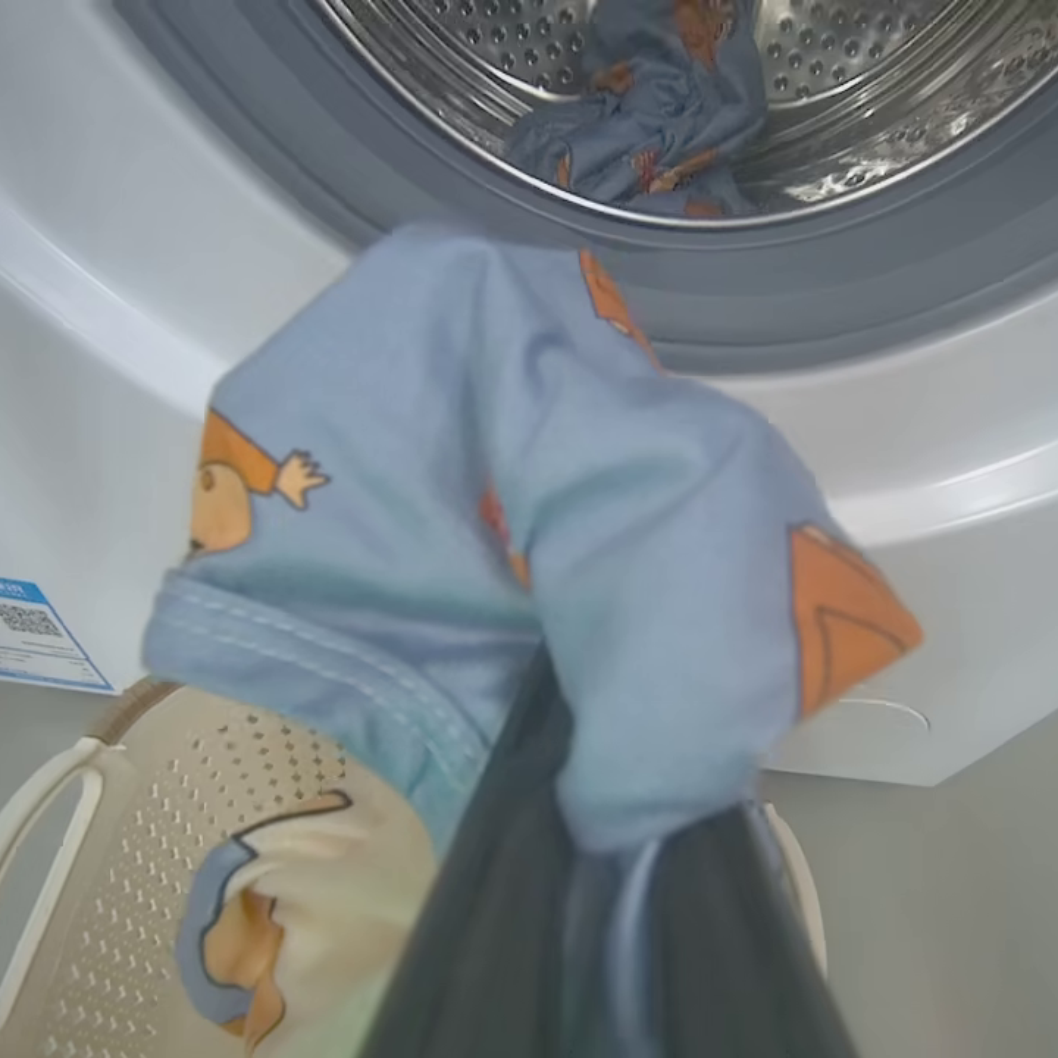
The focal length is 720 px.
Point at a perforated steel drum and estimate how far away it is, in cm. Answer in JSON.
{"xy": [898, 75], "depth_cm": 45.7}
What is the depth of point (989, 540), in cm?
27.9
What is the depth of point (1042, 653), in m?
0.350
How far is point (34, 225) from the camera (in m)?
0.192
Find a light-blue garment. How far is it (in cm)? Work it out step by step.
Pixel: (669, 108)
Edge pixels: (538, 108), (766, 108)
Size in pixels = 766 − 538 = 228 px
Actual size ≈ 13.3 cm
Depth = focal length × actual size ÷ size in pixels = 720 × 13.3 ÷ 228 = 42.0 cm
